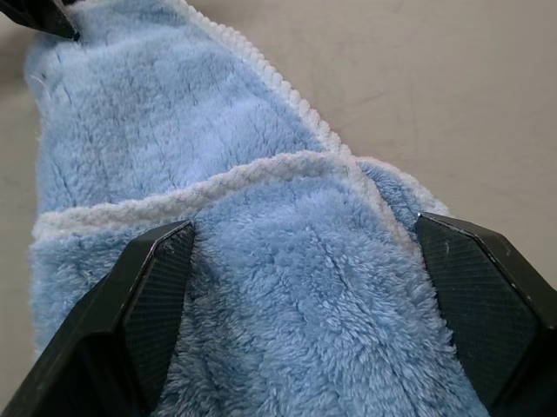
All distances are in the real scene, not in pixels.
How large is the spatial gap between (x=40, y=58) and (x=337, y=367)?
6.66 inches

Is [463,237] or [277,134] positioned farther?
[277,134]

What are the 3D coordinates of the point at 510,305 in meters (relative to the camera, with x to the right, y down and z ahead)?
(0.044, 0.018, 0.063)

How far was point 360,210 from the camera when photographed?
0.10 metres

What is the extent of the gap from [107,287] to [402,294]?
66mm

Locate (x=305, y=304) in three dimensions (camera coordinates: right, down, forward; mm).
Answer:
(8, 24, 84)

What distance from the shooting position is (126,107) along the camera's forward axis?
127mm

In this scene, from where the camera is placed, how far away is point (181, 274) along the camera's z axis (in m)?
0.08

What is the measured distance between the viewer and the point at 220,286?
0.09 metres

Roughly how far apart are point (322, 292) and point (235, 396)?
1.22 inches

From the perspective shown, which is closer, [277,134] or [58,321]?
[58,321]

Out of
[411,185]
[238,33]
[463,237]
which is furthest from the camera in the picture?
[238,33]

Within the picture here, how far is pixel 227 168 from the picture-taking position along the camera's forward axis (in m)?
0.11

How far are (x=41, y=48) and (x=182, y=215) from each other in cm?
12.0

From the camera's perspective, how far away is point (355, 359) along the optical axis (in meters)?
0.07

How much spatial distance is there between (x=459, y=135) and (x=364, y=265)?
0.258ft

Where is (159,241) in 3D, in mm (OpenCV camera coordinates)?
(-25, 8, 76)

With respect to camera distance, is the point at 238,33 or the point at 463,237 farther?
the point at 238,33

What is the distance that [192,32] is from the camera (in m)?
0.15

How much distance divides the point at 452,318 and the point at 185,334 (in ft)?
0.21

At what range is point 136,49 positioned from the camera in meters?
0.14

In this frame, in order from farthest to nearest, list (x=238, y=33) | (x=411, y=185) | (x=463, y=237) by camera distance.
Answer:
(x=238, y=33), (x=411, y=185), (x=463, y=237)

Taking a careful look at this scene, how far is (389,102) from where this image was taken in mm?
148
